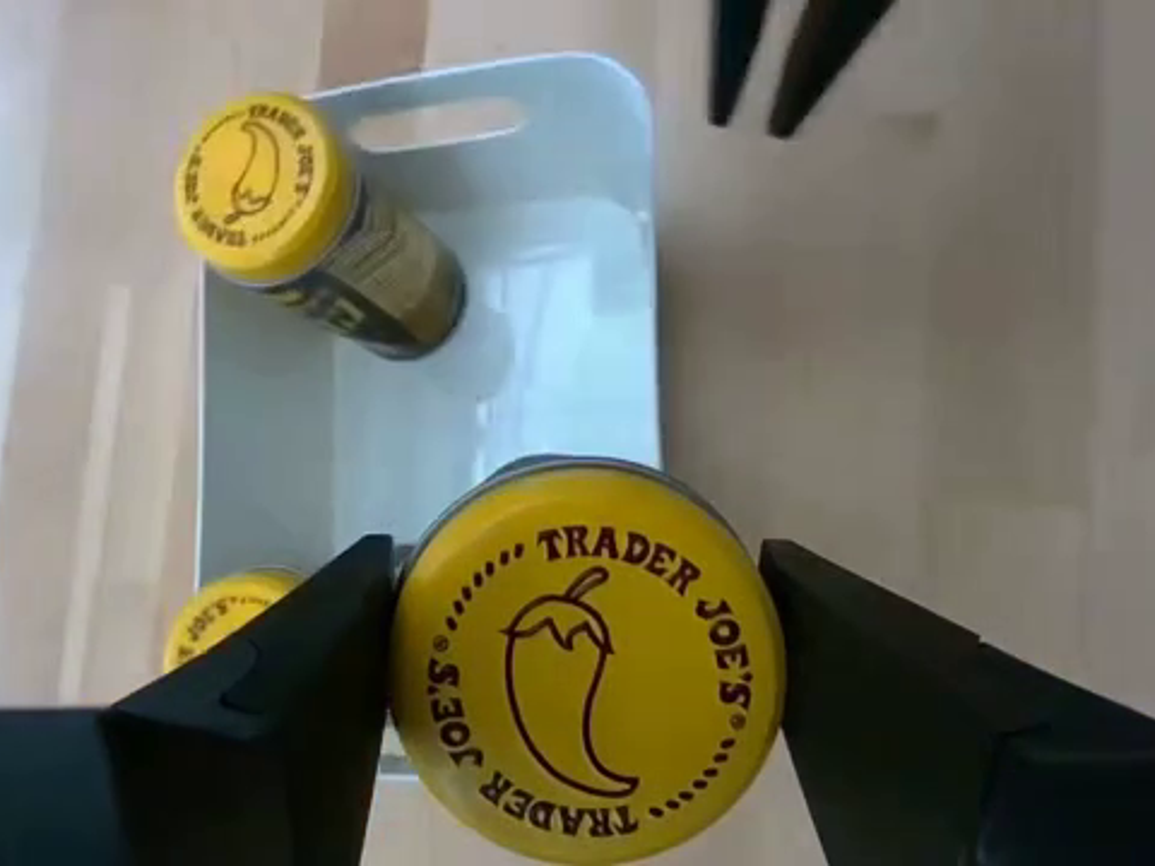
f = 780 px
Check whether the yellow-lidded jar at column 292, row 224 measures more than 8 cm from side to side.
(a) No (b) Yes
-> a
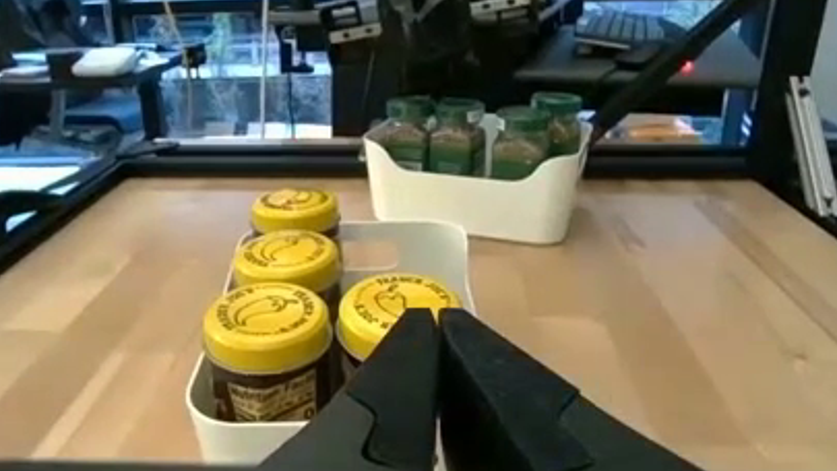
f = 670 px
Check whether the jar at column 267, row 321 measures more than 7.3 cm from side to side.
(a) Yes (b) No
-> b
